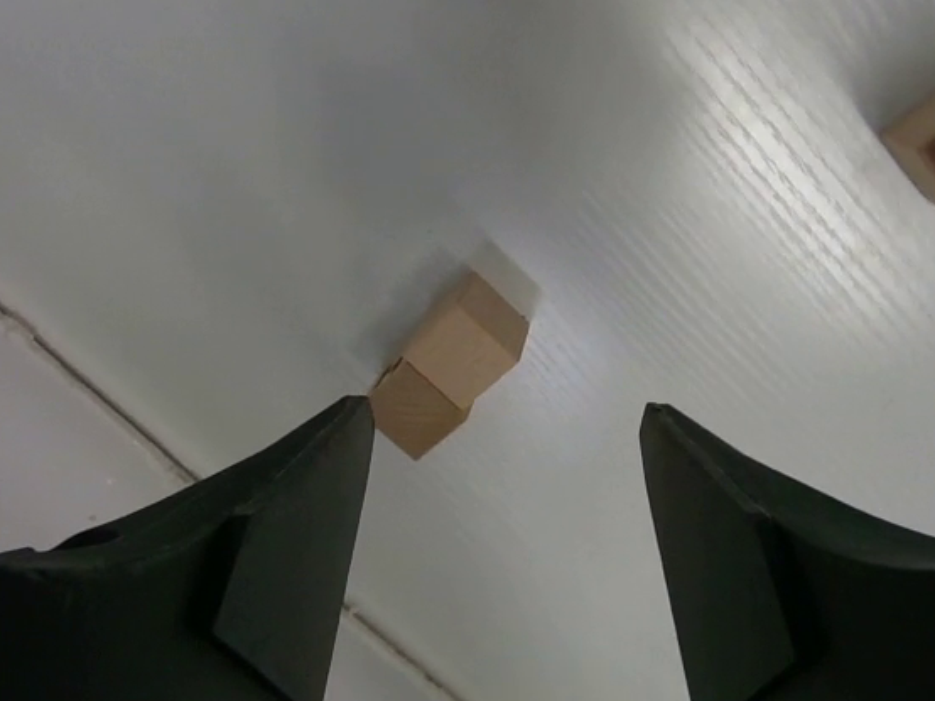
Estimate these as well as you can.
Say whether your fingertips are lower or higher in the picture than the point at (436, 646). Higher.
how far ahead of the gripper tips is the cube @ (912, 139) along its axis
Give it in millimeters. 76 millimeters.
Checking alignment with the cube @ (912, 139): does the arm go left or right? Right.
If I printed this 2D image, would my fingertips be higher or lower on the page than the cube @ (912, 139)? Lower.
